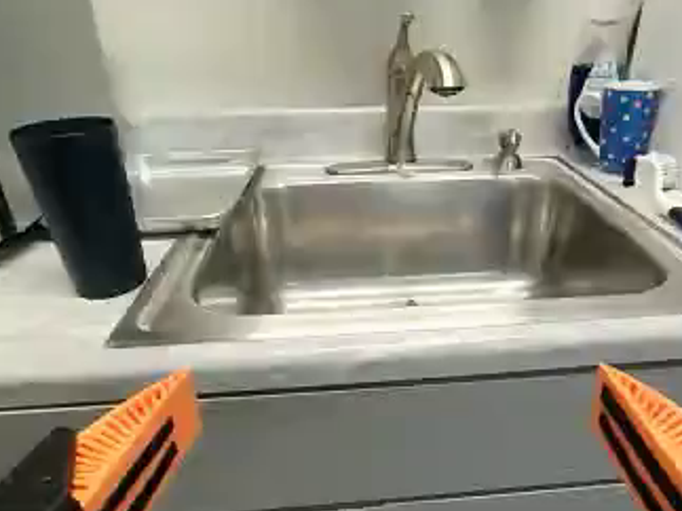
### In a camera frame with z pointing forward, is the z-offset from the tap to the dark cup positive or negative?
negative

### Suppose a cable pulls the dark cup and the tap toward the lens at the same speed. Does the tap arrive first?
no

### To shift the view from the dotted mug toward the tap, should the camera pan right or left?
left

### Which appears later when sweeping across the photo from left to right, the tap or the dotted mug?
the dotted mug

